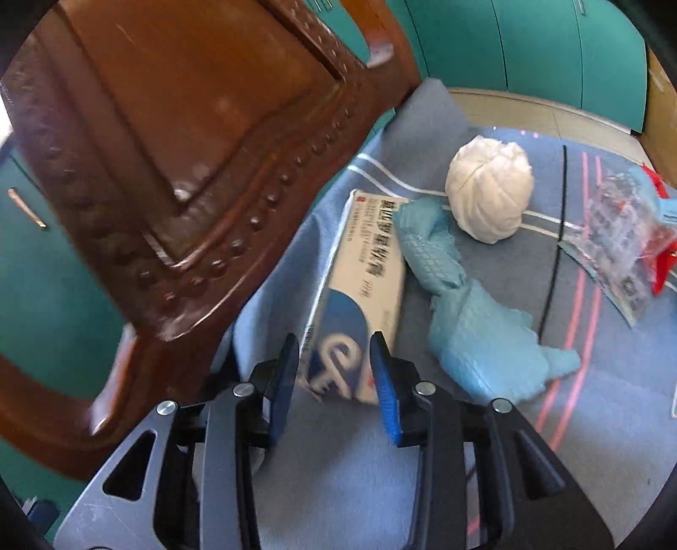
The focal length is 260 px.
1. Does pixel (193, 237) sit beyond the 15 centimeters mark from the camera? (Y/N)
N
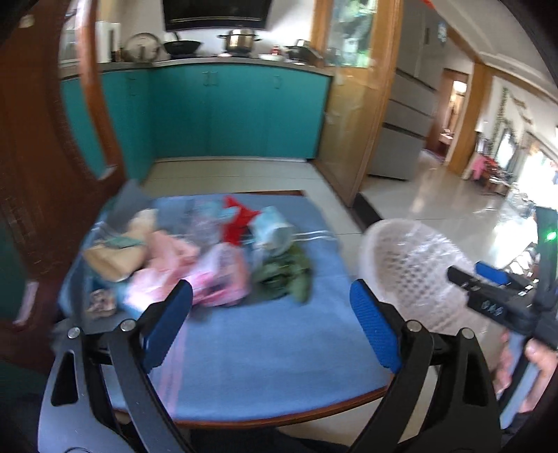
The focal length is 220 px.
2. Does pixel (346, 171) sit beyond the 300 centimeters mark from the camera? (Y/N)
N
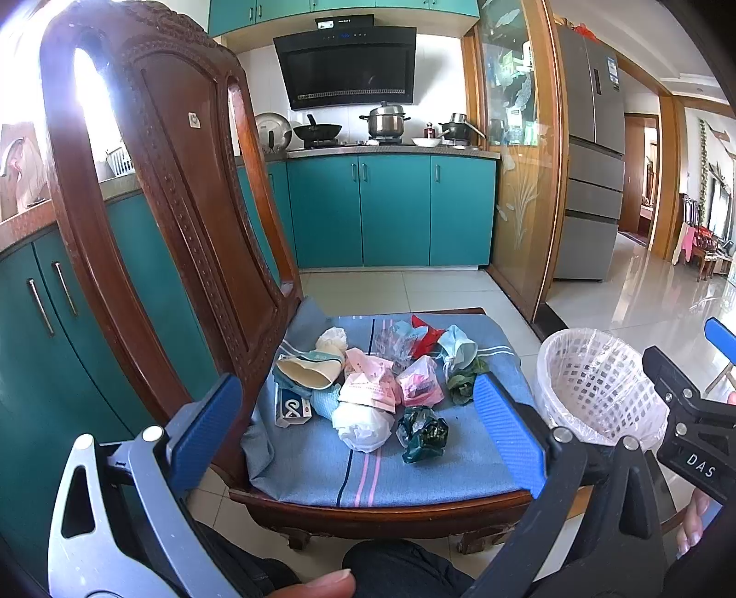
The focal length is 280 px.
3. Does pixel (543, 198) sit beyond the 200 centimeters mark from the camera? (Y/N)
N
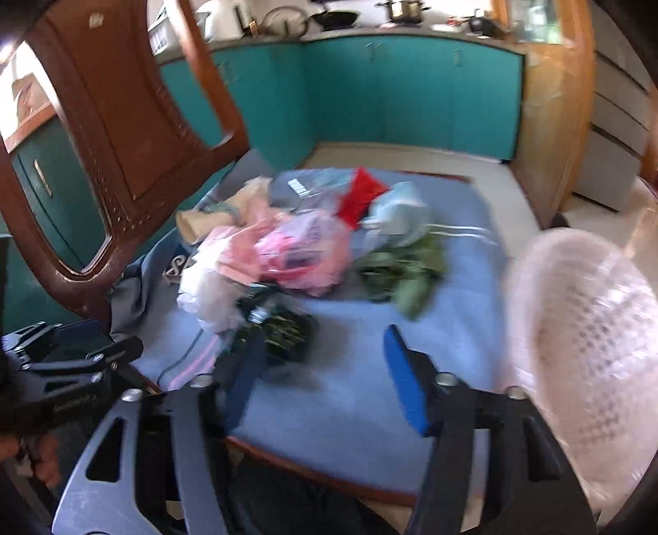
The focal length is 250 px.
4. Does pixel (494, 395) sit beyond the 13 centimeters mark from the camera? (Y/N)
N
